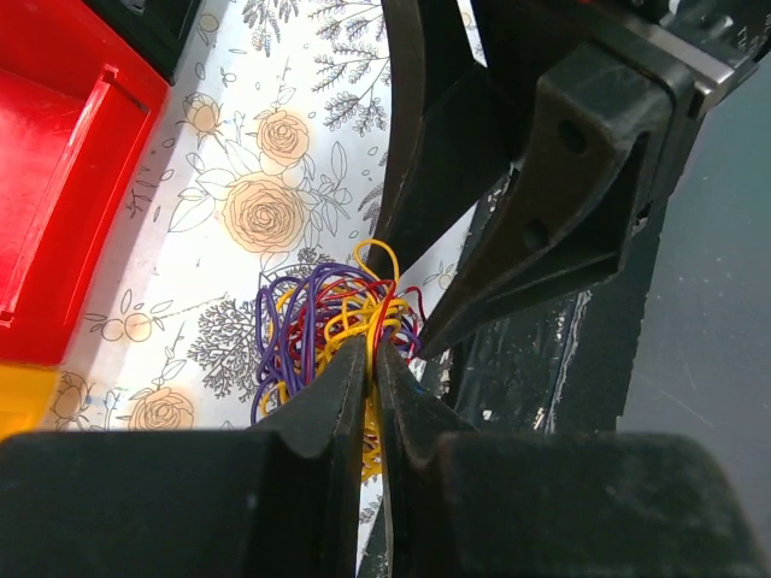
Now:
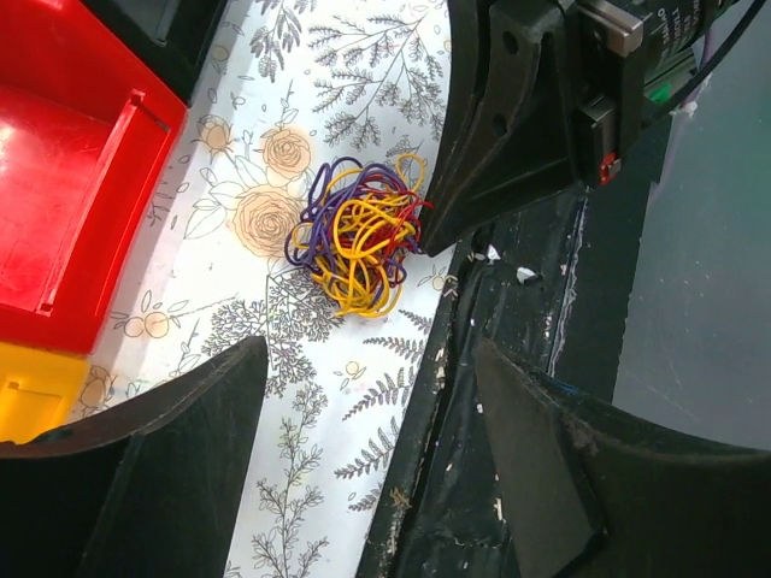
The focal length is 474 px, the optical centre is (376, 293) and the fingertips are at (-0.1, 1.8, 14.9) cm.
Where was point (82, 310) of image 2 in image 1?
[49, 316]
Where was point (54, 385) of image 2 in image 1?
[18, 402]
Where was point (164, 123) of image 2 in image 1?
[142, 103]
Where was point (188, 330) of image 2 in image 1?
[173, 333]
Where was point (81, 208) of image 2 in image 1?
[46, 201]
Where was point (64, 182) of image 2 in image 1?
[32, 168]
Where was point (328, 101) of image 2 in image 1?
[329, 79]
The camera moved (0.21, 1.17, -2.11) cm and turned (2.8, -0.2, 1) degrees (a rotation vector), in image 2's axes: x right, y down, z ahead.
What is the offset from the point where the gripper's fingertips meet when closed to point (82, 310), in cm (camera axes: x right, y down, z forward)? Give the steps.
Match in image 1: (49, 316)
Lens distortion: small
Without the rotation = (49, 316) rotated by (-2.8, 0.2, -1) degrees = (51, 345)
Shift in y = 345 − 310 = 35 px
Pixels from centre = 345 − 293 = 52 px
Depth = (focal length × move down − pixels from centre × move ahead) ÷ shift = (474 × 1.17 − 52 × (-2.11)) ÷ 35 = (554.58 − (-109.72)) ÷ 35 = 664.3 ÷ 35 = 19.0 cm
Right of the camera = (x − centre x) × depth ÷ focal length = (82 − 376) × 19.0 ÷ 474 = -11.8 cm
Down from the camera = (y − centre y) × depth ÷ focal length = (310 − 293) × 19.0 ÷ 474 = 0.7 cm
Offset = (right, down, depth) − fingertips = (-11.8, 0.7, 19.0) − (-0.1, 1.8, 14.9) = (-11.7, -1.1, 4.1) cm
Would the fingertips close on that exact spot? no
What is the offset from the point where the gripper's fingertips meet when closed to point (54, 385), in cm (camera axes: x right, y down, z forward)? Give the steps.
Match in image 1: (18, 402)
Lens distortion: small
Without the rotation = (18, 402) rotated by (-2.8, 0.2, -1) degrees = (18, 433)
Shift in y = 433 − 385 = 48 px
Pixels from centre = 433 − 293 = 140 px
Depth = (focal length × move down − pixels from centre × move ahead) ÷ shift = (474 × 1.17 − 140 × (-2.11)) ÷ 48 = (554.58 − (-295.4)) ÷ 48 = 849.98 ÷ 48 = 17.7 cm
Right of the camera ≈ -12.2 cm
Down from the camera ≈ 3.5 cm
Offset = (right, down, depth) − fingertips = (-12.2, 3.5, 17.7) − (-0.1, 1.8, 14.9) = (-12.1, 1.7, 2.8) cm
Would the fingertips close on that exact spot? no
